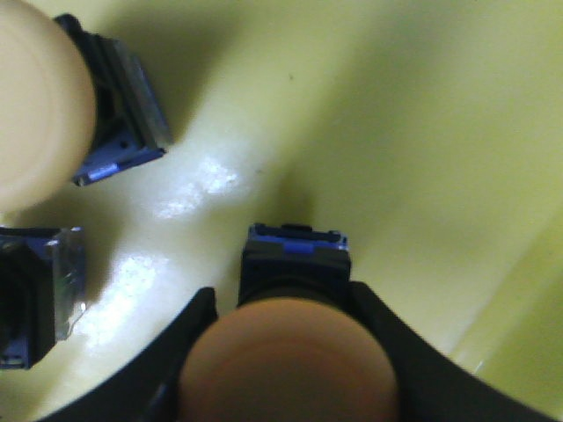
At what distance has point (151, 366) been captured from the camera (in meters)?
0.08

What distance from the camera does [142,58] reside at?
0.15 meters

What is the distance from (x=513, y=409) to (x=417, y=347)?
0.82 inches

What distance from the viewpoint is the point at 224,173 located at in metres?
0.15

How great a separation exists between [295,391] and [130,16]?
0.13m

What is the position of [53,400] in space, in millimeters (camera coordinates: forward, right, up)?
(166, -86, -76)

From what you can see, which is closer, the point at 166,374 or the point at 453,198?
the point at 166,374

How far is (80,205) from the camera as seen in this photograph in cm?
15.5

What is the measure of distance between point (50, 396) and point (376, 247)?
13.5cm

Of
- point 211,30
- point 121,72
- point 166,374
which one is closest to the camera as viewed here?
point 166,374

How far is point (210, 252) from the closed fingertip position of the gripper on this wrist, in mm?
53

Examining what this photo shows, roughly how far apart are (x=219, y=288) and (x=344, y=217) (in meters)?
0.05

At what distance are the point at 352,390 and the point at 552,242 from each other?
0.420ft

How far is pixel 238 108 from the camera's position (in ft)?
0.50

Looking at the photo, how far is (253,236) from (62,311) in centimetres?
7.4

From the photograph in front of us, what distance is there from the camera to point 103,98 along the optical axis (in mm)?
119

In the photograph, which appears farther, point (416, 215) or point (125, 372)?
point (416, 215)

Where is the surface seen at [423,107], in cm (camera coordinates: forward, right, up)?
(15.5, 5.1, 3.3)

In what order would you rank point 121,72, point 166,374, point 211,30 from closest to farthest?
point 166,374
point 121,72
point 211,30

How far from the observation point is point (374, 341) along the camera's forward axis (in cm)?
7.7

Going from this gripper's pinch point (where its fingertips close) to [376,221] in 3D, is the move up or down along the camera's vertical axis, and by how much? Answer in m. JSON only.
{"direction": "up", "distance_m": 0.024}

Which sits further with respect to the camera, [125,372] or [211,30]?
[211,30]

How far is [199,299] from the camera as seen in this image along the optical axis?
10.4cm

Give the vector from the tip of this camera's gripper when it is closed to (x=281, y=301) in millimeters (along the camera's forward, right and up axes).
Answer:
(-38, -2, 13)

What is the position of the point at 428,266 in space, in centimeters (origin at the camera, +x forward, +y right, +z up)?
(16.3, 5.6, -2.5)

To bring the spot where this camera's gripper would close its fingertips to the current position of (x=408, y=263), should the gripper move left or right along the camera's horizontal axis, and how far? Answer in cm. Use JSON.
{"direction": "right", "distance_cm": 4.6}

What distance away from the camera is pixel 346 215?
6.26 inches
